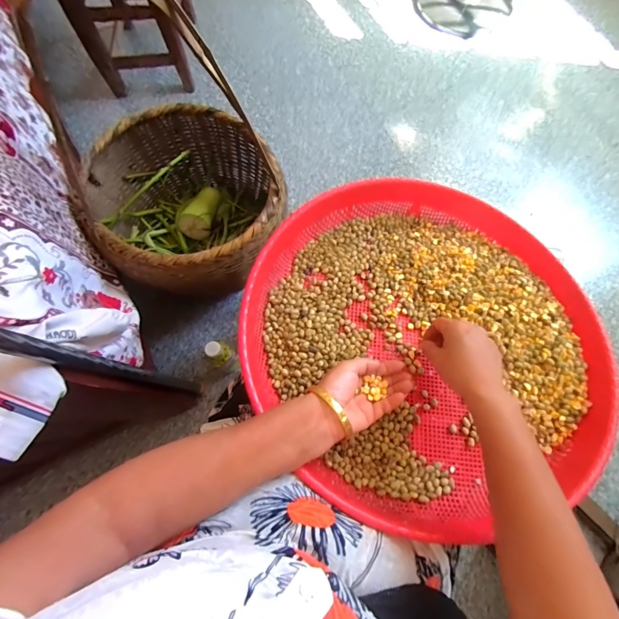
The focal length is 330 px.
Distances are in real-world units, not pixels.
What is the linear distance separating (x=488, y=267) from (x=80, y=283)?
636 mm

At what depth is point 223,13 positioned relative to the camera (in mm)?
1206

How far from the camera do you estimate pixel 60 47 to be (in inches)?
39.68

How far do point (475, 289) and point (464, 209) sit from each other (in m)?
0.14

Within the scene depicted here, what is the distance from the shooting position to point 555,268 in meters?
0.49

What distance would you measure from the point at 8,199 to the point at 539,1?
70.37 inches

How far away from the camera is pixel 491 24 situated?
3.964ft

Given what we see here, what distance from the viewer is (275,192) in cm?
62.1

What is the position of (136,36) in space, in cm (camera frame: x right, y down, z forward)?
(-62.0, -97.9, 117.7)

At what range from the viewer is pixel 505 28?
3.940ft

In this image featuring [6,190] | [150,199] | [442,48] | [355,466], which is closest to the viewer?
[355,466]

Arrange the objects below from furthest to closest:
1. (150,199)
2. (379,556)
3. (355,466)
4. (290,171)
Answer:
(290,171)
(150,199)
(355,466)
(379,556)

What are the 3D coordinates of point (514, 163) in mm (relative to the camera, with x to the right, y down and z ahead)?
(637, -454, 1027)

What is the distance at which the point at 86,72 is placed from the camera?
3.564ft

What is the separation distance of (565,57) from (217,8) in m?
1.25

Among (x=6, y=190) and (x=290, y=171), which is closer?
(x=6, y=190)

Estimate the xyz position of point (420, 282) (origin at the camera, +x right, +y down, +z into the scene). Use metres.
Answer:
(0.166, -0.041, 0.495)

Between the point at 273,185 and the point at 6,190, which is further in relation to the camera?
the point at 273,185

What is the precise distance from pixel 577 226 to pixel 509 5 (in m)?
0.91

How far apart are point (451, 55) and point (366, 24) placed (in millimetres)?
336

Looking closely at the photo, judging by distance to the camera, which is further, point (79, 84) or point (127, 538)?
point (79, 84)

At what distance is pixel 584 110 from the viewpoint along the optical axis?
3.574 ft

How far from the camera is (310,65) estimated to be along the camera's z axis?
3.750 ft
